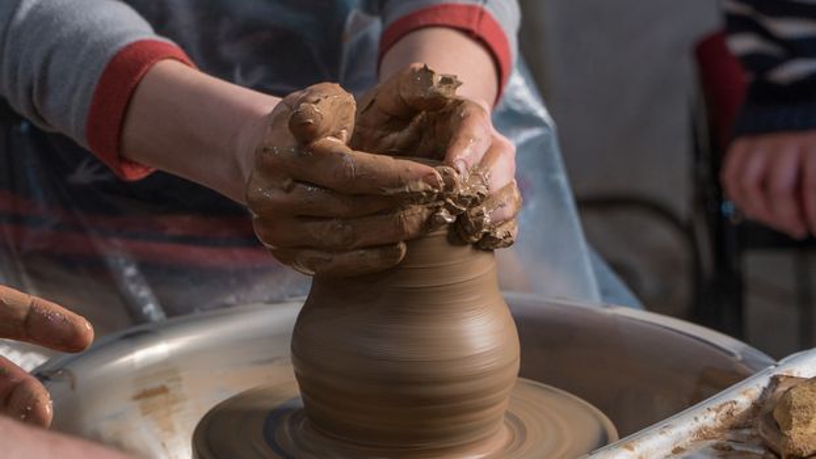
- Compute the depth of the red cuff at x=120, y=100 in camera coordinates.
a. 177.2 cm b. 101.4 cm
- b
